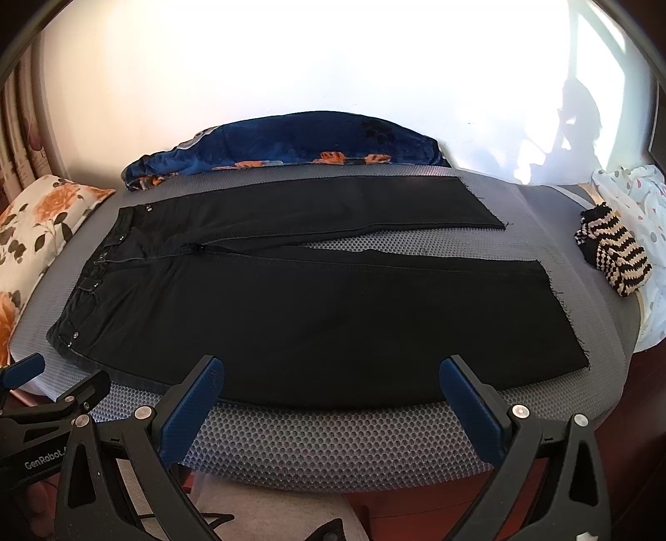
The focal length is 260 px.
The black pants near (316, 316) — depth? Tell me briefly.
Its depth is about 25.3 centimetres.

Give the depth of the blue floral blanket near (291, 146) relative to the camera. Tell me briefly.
Roughly 47.4 centimetres.

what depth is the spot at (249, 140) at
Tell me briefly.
Depth: 46.4 centimetres.

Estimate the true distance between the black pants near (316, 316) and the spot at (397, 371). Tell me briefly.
Approximately 9.4 centimetres.

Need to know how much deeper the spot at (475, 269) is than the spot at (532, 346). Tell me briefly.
That's about 8.0 centimetres.

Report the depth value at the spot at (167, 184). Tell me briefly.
I'd estimate 51.6 centimetres.

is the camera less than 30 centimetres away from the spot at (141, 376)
yes

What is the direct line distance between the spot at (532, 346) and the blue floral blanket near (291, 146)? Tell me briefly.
My estimate is 53.6 centimetres.

